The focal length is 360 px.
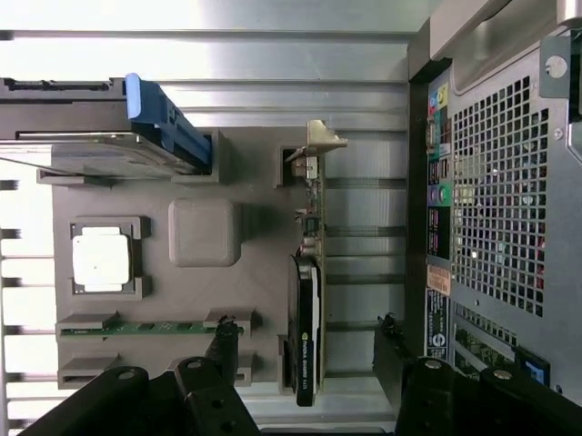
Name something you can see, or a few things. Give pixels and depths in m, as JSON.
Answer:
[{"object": "thin dark gpu", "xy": [307, 385], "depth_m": 0.220}]

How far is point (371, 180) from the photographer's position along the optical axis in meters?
0.295

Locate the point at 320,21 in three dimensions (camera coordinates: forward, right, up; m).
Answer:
(0.290, 0.025, 0.164)

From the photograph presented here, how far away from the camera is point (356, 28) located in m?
0.290

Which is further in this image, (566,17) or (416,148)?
(416,148)

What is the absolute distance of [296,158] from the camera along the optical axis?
22.7 cm

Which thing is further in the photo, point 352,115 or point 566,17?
point 352,115

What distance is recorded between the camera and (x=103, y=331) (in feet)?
0.862

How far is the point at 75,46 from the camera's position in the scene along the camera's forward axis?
28.9 cm

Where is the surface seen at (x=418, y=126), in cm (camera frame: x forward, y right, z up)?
(27.6, 10.0, 7.4)

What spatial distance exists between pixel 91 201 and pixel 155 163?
0.120 metres

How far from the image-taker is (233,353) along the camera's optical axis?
0.127 m

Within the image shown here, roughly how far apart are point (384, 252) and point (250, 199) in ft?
0.389

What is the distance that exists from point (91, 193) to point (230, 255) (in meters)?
0.190

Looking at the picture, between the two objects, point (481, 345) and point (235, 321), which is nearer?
point (481, 345)

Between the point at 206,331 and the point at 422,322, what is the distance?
16.8cm

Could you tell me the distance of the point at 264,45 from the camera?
29.0cm

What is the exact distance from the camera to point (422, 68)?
0.253 metres
